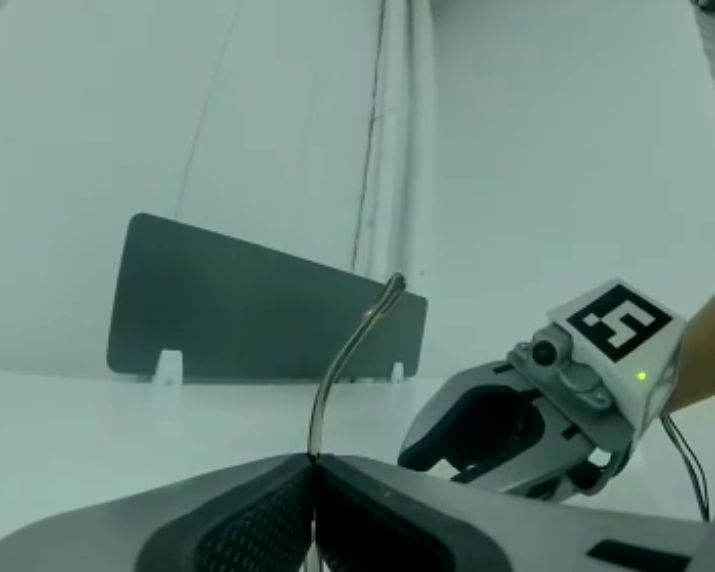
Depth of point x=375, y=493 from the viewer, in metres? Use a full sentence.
Relative to the camera, point x=375, y=493 sits at a depth of 0.078 metres.
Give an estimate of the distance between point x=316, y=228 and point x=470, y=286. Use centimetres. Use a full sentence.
Point x=470, y=286 lies at a distance from point x=316, y=228 of about 55.0 centimetres.
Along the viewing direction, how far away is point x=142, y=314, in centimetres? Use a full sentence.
Point x=142, y=314 appears at a camera distance of 38.6 centimetres.
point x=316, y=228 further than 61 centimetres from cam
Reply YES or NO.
YES
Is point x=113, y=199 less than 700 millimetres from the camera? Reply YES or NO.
YES
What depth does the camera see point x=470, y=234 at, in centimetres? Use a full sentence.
The distance from the camera to point x=470, y=234 is 105.8 centimetres.
